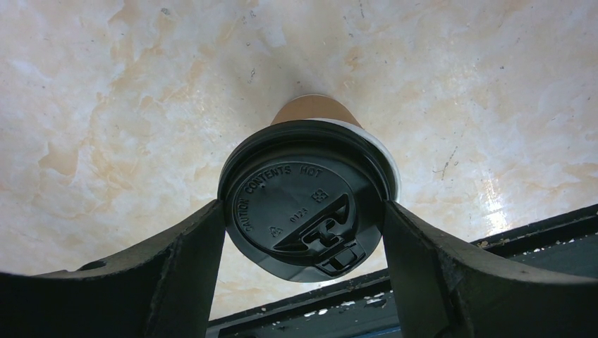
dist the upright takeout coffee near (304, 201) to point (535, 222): 0.26 metres
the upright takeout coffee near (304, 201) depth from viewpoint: 0.14 metres
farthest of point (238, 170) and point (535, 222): point (535, 222)
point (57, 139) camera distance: 0.25 metres
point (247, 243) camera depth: 0.16 metres
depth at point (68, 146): 0.26 metres
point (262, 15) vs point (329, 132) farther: point (262, 15)
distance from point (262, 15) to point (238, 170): 0.12 metres
